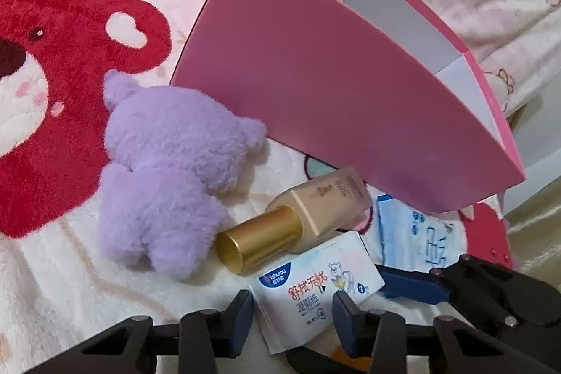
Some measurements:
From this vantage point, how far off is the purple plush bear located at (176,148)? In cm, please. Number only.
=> 13.5
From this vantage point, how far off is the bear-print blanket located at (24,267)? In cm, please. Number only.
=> 10.0
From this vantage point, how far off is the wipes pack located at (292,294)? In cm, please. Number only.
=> 15.8
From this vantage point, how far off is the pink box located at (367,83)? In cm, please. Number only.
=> 16.2
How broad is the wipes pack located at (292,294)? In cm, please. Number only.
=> 4.1
